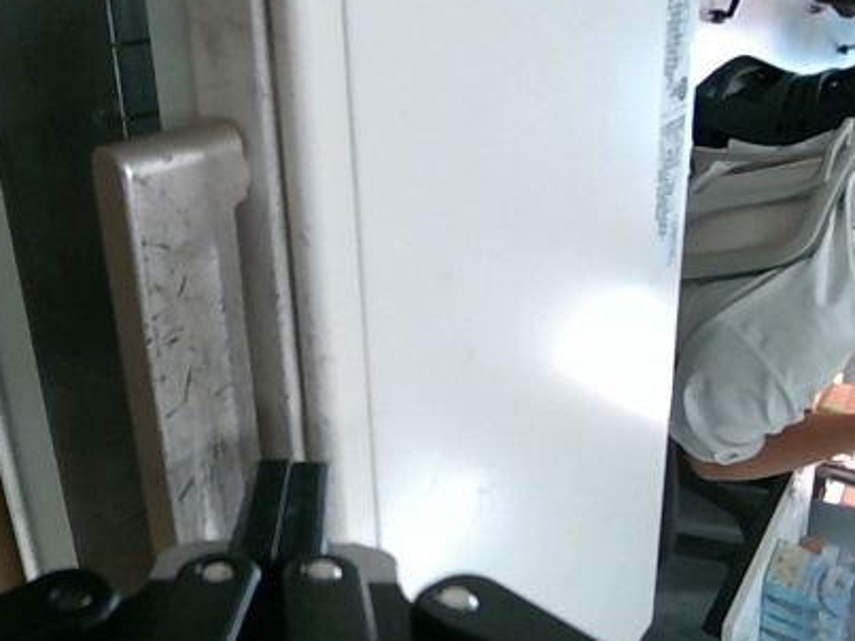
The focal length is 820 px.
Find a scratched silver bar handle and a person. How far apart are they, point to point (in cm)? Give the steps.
Scratched silver bar handle: at (181, 342), depth: about 15.5 cm
Person: at (811, 298), depth: about 106.9 cm
Offset in the image plane: about 64.2 cm
Depth offset = 106.9 - 15.5 = 91.4 cm
Distance = sqrt(offset in the image plane^2 + depth offset^2) = sqrt(64.2^2 + 91.4^2) = 111.7 cm
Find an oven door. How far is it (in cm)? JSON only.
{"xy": [28, 236], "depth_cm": 25.4}
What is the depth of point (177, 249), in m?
0.150
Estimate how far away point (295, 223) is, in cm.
15.7
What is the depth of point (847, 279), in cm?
108.4
